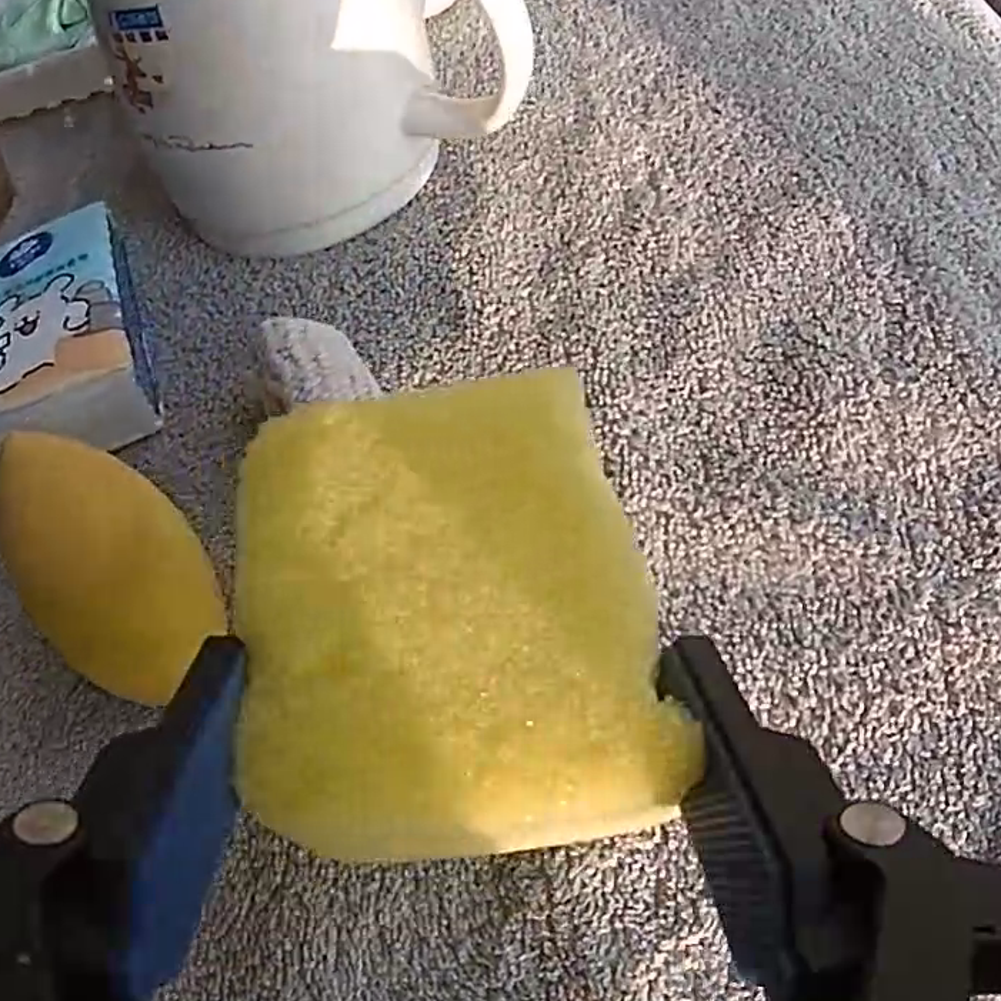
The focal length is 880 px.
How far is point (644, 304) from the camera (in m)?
0.212
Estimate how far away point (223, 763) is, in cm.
10.0
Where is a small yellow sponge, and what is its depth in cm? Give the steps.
Pixel: (440, 611)
Endpoints: (248, 652), (653, 591)
Span in the image = √((653 − 248)² + (652 − 591)²) = 410 px
Physical span ≈ 5.3 cm
Depth = focal length × physical span / span in the image = 880 × 5.3 / 410 = 11.4 cm
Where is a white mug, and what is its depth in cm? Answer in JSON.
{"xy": [257, 12], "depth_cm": 18.4}
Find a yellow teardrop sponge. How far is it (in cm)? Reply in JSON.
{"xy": [107, 566], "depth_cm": 15.5}
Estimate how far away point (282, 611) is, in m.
0.113
